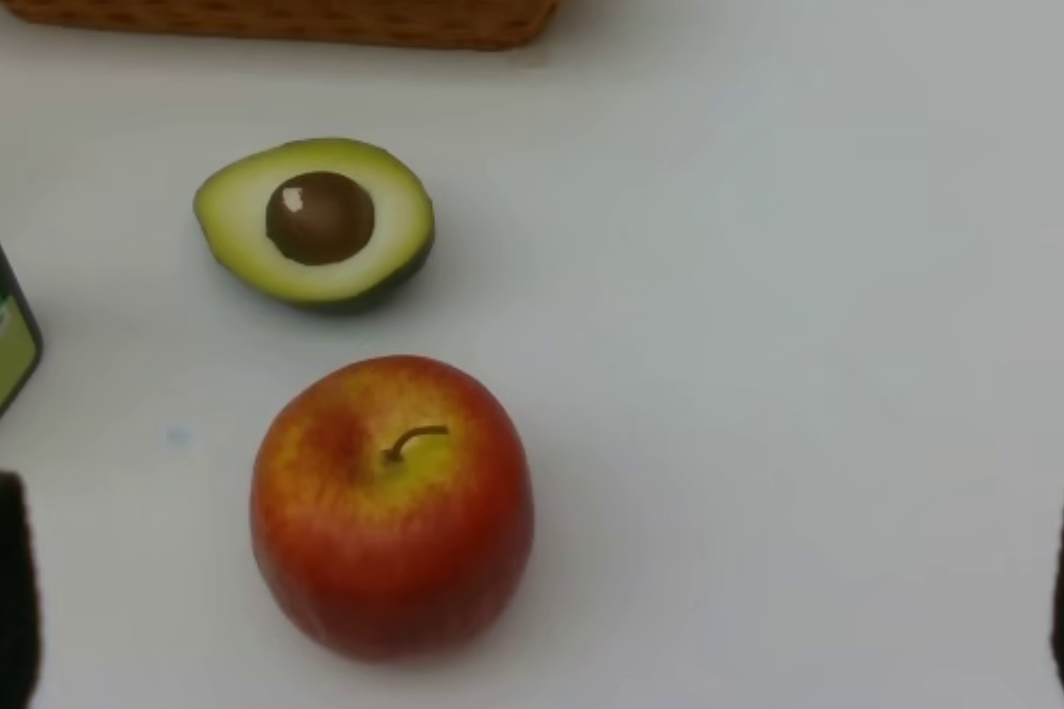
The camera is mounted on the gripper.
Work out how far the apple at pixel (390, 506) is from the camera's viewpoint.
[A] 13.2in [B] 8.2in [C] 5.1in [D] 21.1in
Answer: A
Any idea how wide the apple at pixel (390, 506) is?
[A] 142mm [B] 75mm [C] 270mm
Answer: B
